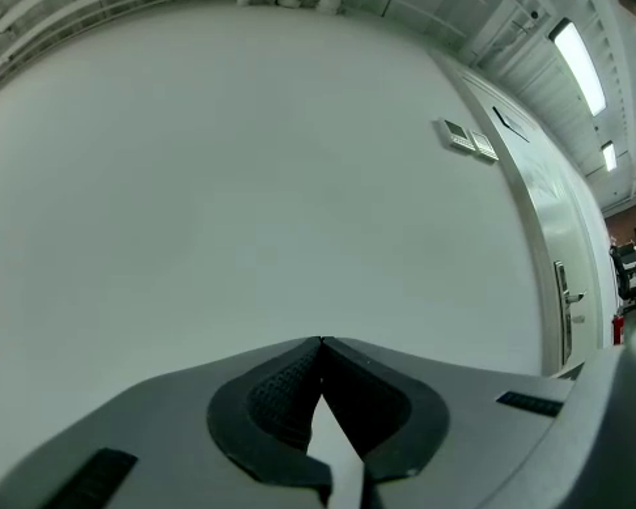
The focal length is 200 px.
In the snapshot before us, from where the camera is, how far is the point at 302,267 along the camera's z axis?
229 millimetres

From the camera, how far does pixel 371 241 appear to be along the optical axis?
257mm

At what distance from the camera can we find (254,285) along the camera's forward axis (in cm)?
21.2

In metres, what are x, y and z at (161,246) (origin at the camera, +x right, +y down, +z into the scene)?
(-0.184, -0.007, 0.199)

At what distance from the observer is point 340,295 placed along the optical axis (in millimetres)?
231

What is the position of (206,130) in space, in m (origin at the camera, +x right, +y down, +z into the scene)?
(-0.172, -0.188, 0.246)

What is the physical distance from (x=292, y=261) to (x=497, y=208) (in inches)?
18.99

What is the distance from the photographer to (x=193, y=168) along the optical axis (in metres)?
0.228

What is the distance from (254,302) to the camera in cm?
20.8

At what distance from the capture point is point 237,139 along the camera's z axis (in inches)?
9.93

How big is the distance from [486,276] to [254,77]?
582 mm

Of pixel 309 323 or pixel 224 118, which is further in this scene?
pixel 224 118

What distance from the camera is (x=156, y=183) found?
21.3cm

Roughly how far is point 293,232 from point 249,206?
64mm

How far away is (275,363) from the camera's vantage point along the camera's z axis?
78 millimetres

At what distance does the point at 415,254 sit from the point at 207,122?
0.378 m

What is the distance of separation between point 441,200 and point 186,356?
436 mm

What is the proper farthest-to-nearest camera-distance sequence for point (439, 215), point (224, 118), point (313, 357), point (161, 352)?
1. point (439, 215)
2. point (224, 118)
3. point (161, 352)
4. point (313, 357)

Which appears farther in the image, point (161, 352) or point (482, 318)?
point (482, 318)

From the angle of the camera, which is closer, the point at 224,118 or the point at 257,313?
the point at 257,313

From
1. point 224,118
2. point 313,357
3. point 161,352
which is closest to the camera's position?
point 313,357

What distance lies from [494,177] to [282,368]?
0.623 m

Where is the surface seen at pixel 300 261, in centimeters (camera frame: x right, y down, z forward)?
(-2.1, 0.8, 23.0)
